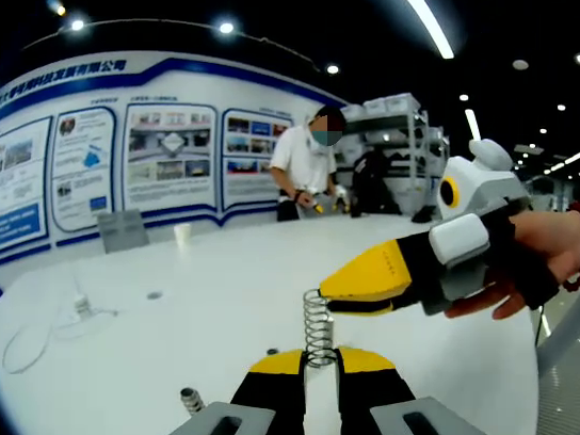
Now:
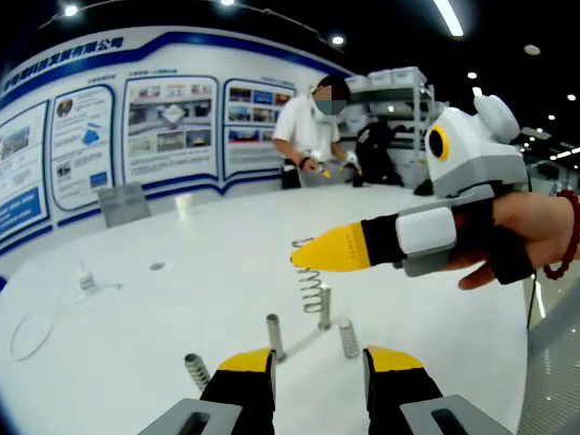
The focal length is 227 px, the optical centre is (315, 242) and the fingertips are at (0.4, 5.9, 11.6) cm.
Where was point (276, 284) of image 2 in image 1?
[276, 319]
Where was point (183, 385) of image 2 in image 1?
[180, 417]
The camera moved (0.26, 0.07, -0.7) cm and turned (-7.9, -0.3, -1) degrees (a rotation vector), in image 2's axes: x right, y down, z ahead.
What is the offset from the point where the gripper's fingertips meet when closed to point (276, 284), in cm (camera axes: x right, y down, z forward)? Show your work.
Match in image 1: (276, 319)
Lens distortion: small
With the camera's turn undone = (276, 319) rotated by (7.9, 0.3, 1) degrees = (278, 285)
Shift in x = 278 - 276 = 2 px, too small to triangulate
Estimated depth: about 35.6 cm
Right of the camera = (x - centre x) * depth / focal length = (276 - 315) * 35.6 / 227 = -6.1 cm
Down from the camera = (y - centre y) * depth / focal length = (284 - 242) * 35.6 / 227 = 6.6 cm
From the fingertips = (right, down, depth) - fingertips = (-6.1, 6.6, 35.6) - (0.4, 5.9, 11.6) = (-6.5, 0.7, 24.0) cm
Between the fingers? no
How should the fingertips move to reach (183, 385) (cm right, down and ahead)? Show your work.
Match in image 1: (180, 417)
Lens distortion: too large to triangulate
Estimated depth: about 16.3 cm
Right of the camera: about -13.0 cm
Down from the camera: about 14.1 cm
From the fingertips = (right, down, depth) - fingertips = (-13.0, 14.1, 16.3) - (0.4, 5.9, 11.6) = (-13.4, 8.2, 4.7) cm
Between the fingers? no
